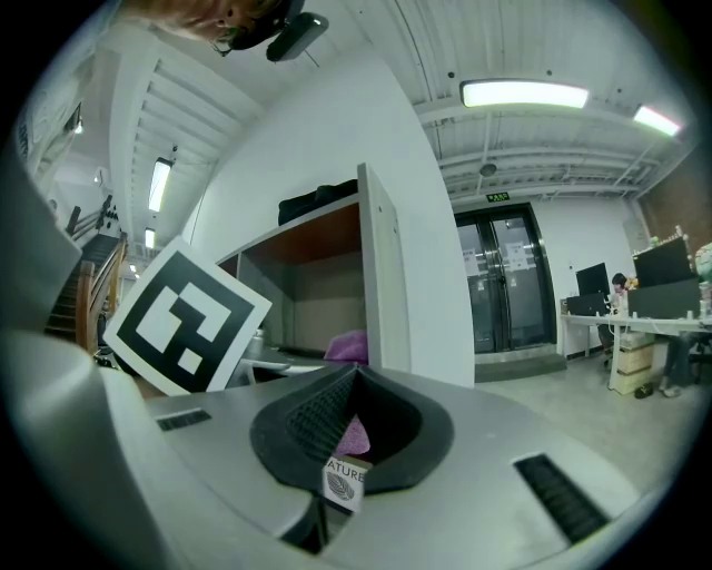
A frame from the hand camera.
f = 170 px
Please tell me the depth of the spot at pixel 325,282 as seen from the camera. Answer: about 13.3 inches
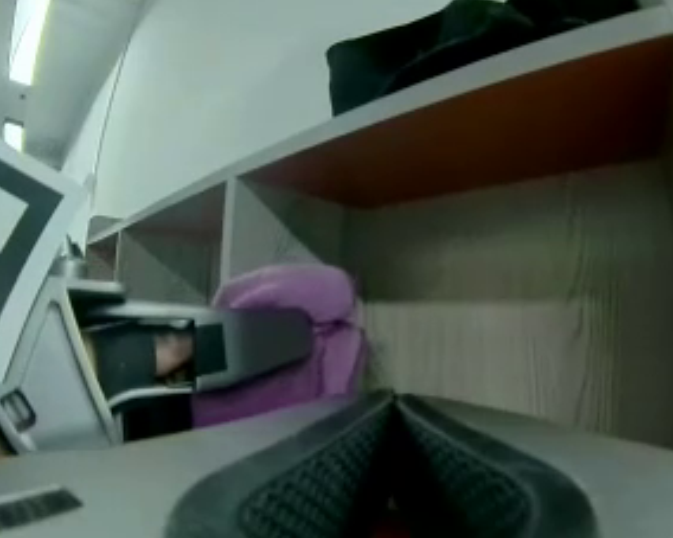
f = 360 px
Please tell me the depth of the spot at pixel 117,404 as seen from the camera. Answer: about 4.6 inches
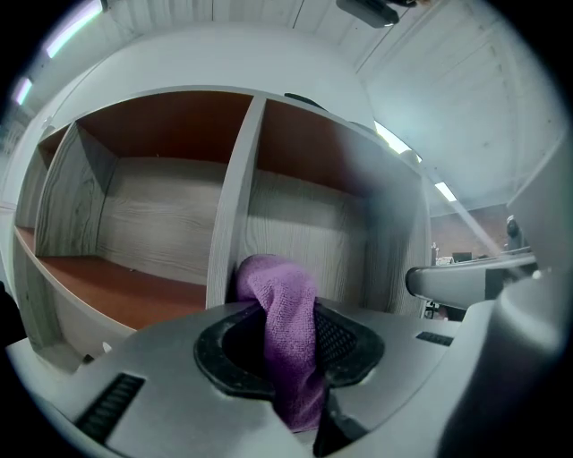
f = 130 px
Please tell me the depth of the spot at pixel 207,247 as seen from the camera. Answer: about 7.4 inches
